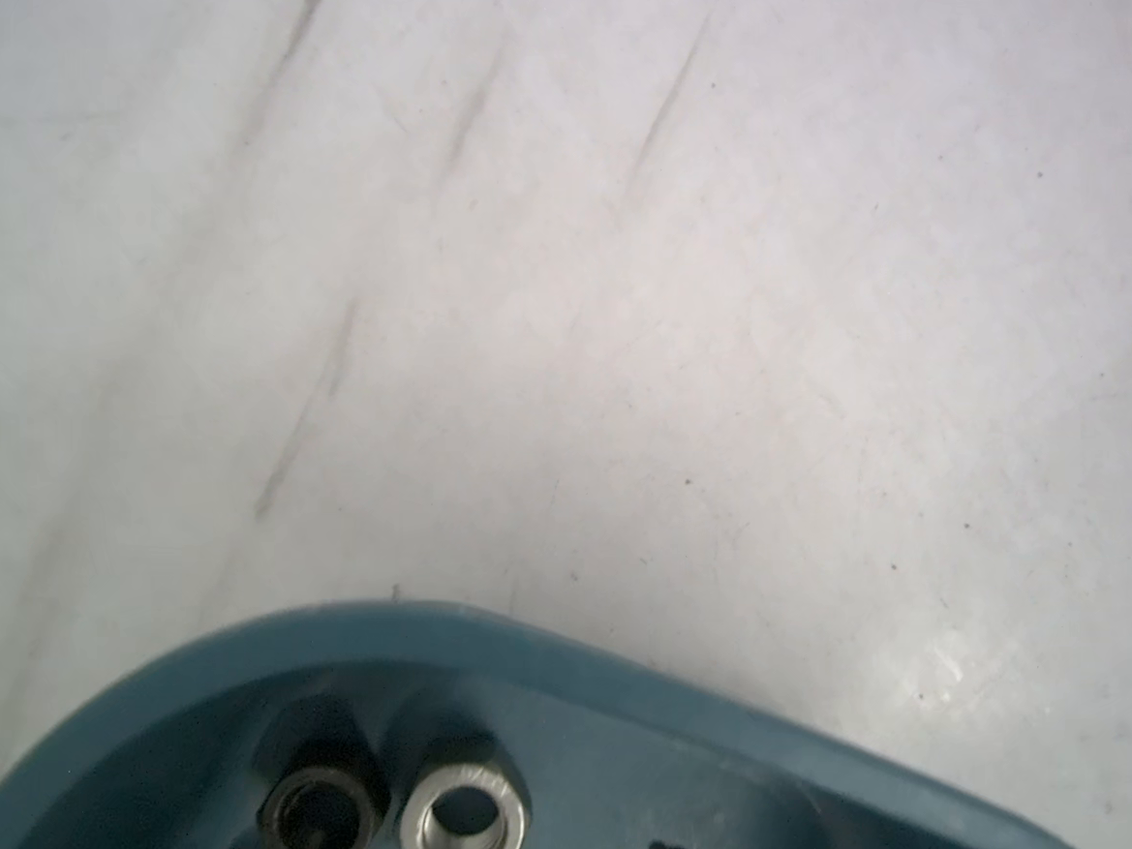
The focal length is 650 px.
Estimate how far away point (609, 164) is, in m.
0.13
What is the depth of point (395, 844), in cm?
13.2
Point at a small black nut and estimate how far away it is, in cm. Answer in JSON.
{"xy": [325, 805], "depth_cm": 12.6}
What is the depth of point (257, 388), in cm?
12.6
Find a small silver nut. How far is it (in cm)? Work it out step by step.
Location: (468, 809)
Opposite edges: (401, 817), (526, 804)
Size in the image = √((526 − 401)² + (817 − 804)²) = 126 px
Actual size ≈ 2.3 cm
Depth = focal length × actual size ÷ size in the image = 650 × 2.3 ÷ 126 = 11.9 cm
